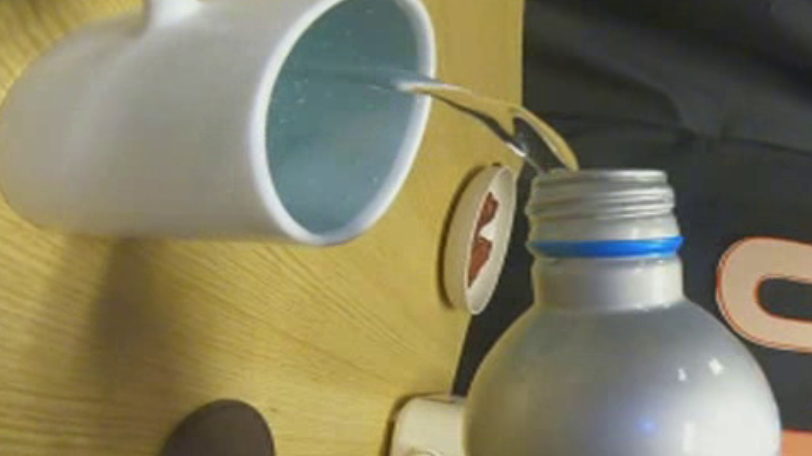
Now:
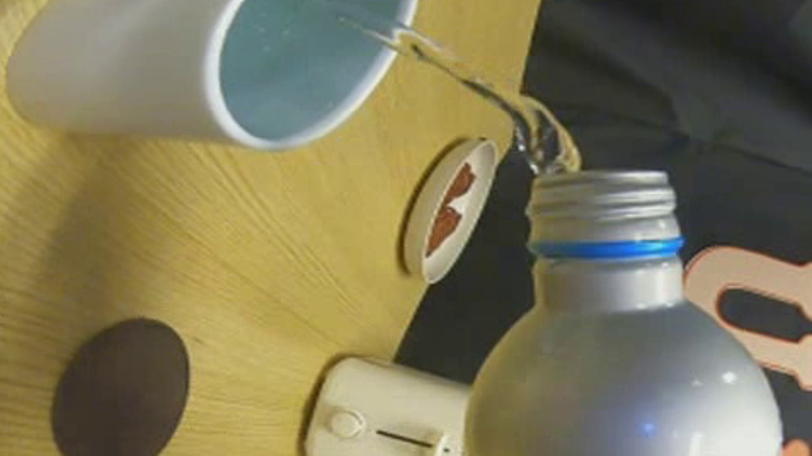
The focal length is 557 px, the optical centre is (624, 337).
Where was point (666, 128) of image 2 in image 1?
[670, 127]
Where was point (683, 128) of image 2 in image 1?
[687, 125]
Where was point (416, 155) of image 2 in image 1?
[439, 192]
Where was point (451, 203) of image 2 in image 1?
[481, 232]
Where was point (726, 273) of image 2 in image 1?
[759, 263]
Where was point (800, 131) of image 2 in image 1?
[806, 116]
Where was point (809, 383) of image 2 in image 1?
out of view
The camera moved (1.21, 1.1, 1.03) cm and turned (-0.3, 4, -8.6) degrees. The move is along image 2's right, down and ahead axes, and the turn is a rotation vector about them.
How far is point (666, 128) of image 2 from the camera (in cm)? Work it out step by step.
In image 1: (670, 127)
Lens distortion: too large to triangulate
Depth: about 102.0 cm
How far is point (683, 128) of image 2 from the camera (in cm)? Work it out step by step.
In image 1: (687, 125)
Lens distortion: too large to triangulate
Depth: about 101.4 cm
